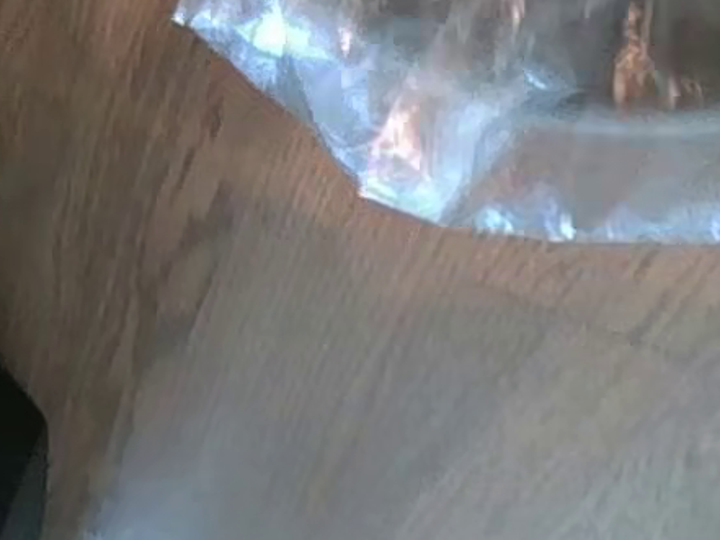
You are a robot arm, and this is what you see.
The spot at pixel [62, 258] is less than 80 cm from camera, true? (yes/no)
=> Yes
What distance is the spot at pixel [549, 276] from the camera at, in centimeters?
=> 57.1 cm from the camera.
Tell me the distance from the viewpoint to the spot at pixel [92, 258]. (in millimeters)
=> 573 mm from the camera.
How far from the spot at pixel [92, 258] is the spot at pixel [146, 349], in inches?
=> Straight line: 2.6 in.
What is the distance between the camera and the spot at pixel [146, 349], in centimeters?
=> 60.6 cm.
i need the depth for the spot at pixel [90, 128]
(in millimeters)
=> I'd say 530 mm.
